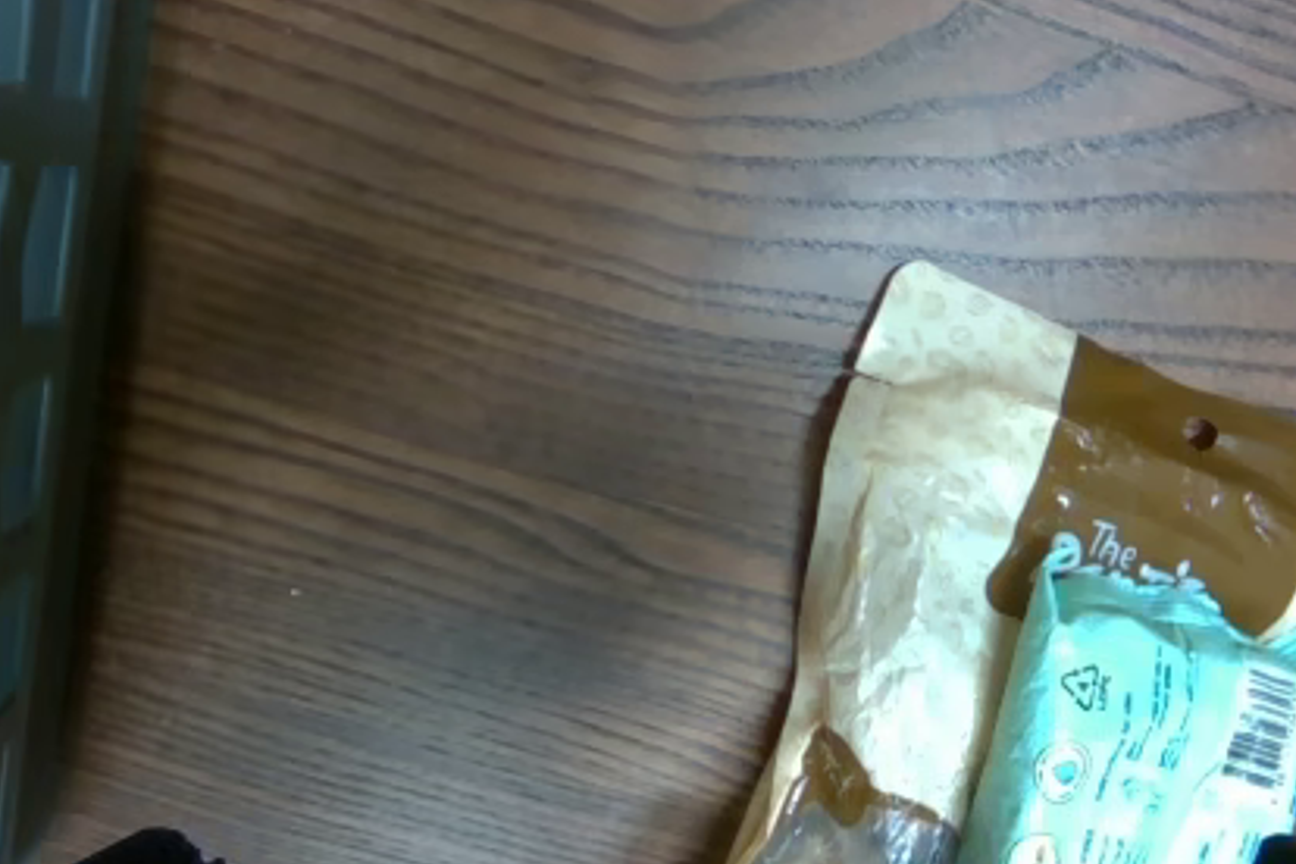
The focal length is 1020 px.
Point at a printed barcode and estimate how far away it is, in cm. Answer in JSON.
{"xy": [1272, 696], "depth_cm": 21.5}
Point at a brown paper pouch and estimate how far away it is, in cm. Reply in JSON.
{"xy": [1022, 449], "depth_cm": 21.4}
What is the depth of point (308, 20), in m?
0.205
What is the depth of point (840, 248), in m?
0.219
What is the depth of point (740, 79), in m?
0.210
